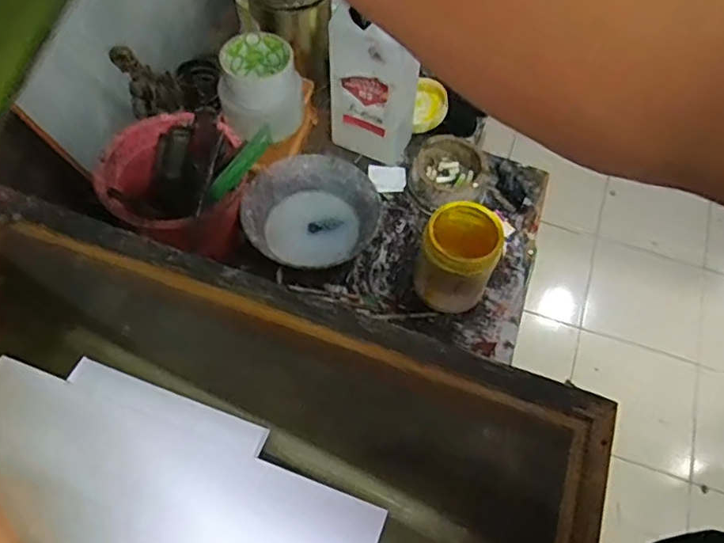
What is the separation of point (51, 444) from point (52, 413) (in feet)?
0.082

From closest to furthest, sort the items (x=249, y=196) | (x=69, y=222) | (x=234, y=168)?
(x=69, y=222) → (x=234, y=168) → (x=249, y=196)

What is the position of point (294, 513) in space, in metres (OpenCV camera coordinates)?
(-0.048, 0.174, 0.432)

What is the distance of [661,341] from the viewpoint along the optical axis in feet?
4.841

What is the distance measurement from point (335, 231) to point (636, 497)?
3.516 ft

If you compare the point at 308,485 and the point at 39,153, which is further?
the point at 39,153

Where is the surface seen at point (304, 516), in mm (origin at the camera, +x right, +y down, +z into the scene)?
(-42, 176, 431)

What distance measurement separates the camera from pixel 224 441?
0.455 metres

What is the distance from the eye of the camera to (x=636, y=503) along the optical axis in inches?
53.31

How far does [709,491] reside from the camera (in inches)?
53.08

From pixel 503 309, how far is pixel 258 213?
1.008ft

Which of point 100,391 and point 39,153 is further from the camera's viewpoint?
point 39,153

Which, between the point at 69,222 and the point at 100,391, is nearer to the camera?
the point at 100,391

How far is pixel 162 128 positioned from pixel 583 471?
1.745ft

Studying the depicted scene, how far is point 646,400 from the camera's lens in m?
1.488

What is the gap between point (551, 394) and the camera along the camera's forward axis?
19.47 inches

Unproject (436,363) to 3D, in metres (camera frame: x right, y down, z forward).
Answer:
(0.062, 0.077, 0.501)

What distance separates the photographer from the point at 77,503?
42.4 cm

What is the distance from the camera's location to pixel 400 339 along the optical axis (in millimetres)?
511

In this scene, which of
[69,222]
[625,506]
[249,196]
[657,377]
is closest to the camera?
[69,222]

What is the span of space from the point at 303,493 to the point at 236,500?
1.88 inches

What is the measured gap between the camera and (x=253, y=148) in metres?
0.589

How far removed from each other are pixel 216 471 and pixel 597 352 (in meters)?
1.255
